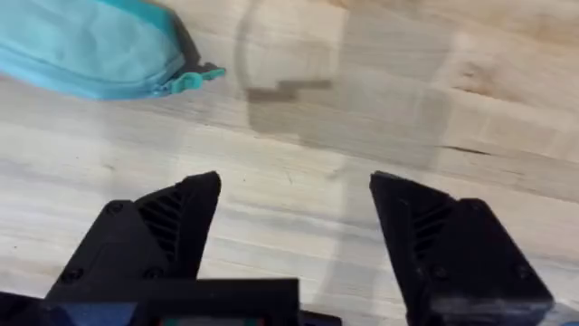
- point-to-point distance the surface at [298, 119]–the surface at [18, 110] (metres): 0.293
- the surface at [521, 171] depth value (metres): 0.355
- the surface at [294, 184] distance from lens (metres): 0.374
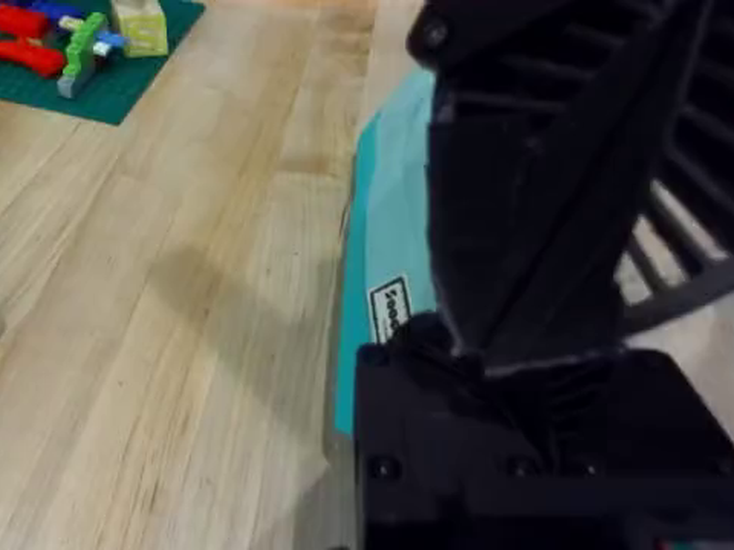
- point-to-point distance the surface at [376, 416]–the surface at [87, 428] (metres): 0.167
- the surface at [376, 416] depth value (metres): 0.112
- the surface at [346, 413] distance from lens (metres): 0.229
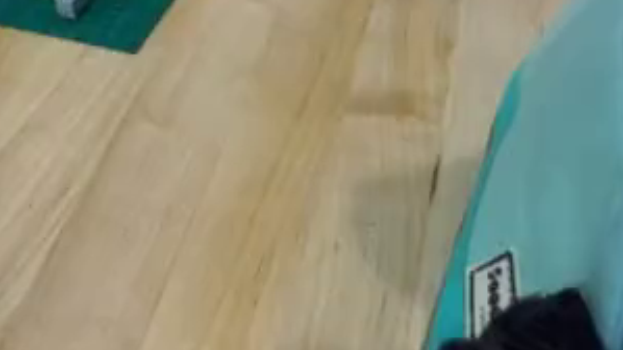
- point-to-point distance the surface at [515, 140]–the surface at [30, 113] (metres): 0.220
- the surface at [515, 196] depth value (metres): 0.214
- the surface at [451, 217] distance from lens (metres): 0.311
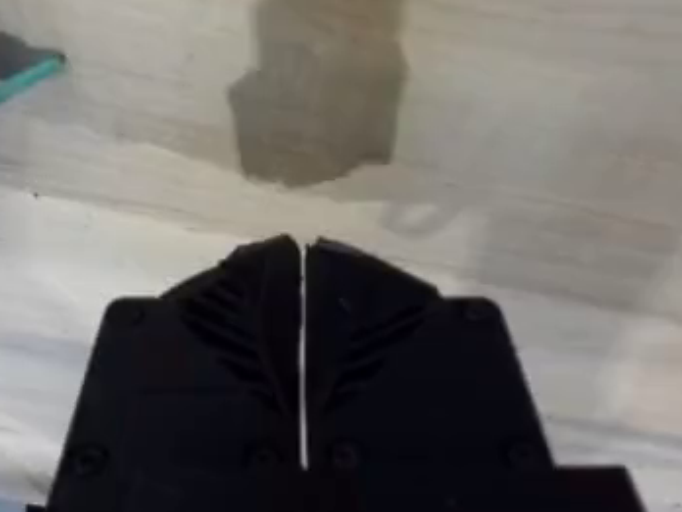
- point-to-point distance the surface at [506, 112]–the surface at [637, 136] (metres): 0.037
- the surface at [506, 112] depth value (metres): 0.196
- the surface at [375, 26] distance from lens (metres): 0.176
